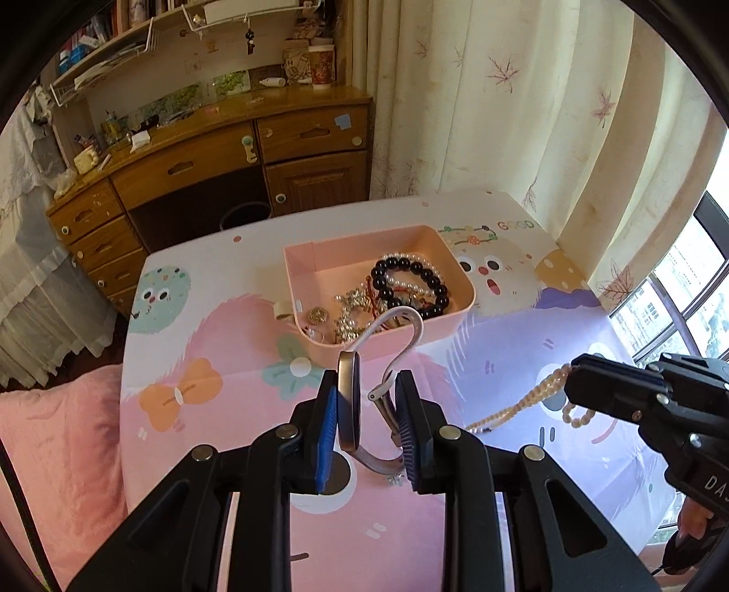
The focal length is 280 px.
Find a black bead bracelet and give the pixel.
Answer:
(410, 285)

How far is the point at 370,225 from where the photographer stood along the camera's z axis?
387mm

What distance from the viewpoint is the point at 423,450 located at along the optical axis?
7.3 cm

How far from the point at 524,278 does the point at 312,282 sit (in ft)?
0.923

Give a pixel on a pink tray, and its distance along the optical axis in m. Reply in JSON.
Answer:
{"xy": [319, 264], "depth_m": 0.324}

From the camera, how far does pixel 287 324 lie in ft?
0.958

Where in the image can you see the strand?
(524, 405)

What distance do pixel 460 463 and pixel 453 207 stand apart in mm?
432

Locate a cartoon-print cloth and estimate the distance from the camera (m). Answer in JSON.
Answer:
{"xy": [205, 328], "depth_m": 0.286}

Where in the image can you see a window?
[693, 283]

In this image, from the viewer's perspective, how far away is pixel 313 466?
0.069 meters

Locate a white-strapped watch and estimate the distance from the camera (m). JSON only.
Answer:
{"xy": [350, 401], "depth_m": 0.109}

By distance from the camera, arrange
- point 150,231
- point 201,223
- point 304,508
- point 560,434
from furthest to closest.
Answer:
point 201,223 → point 150,231 → point 560,434 → point 304,508

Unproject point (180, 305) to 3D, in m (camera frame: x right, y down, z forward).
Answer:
(-0.232, -0.004, 0.303)

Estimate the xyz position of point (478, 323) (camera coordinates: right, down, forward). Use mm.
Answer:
(129, 16, 297)

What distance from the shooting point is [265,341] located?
28.0 centimetres

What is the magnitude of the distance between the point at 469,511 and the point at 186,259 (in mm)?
429

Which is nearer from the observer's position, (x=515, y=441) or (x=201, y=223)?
(x=515, y=441)

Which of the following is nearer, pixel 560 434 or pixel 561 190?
pixel 560 434

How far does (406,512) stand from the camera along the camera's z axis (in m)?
0.188

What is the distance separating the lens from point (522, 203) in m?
0.443

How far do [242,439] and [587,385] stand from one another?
0.260 metres

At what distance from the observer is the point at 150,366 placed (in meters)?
0.254
